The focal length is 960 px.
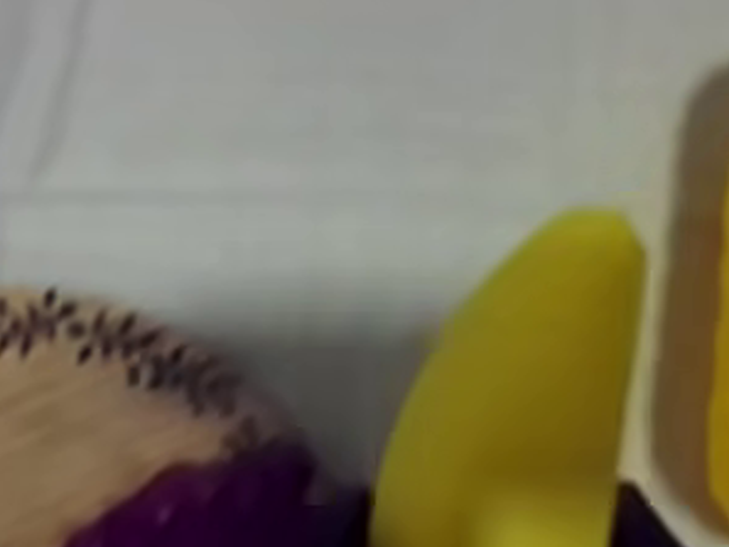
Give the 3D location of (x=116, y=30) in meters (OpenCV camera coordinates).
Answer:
(-0.114, -0.109, 0.412)

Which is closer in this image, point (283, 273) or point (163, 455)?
point (163, 455)

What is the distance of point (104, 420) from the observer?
359 mm

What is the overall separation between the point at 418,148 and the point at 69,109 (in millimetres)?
155

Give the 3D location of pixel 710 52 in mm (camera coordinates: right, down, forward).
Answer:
(152, -102, 401)

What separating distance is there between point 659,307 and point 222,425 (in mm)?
178

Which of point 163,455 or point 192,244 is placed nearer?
point 163,455

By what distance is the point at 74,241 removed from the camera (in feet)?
1.27

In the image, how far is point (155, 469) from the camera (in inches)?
13.92

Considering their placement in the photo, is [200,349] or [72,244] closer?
[200,349]

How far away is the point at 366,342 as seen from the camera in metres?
0.37

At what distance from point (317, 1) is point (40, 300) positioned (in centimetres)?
17.4

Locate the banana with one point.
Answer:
(504,491)

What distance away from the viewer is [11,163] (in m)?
0.40

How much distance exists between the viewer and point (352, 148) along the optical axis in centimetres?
39.3

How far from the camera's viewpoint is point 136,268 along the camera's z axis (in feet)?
1.26

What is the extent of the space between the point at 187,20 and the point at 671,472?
0.925 ft

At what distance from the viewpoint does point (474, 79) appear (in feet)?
1.31
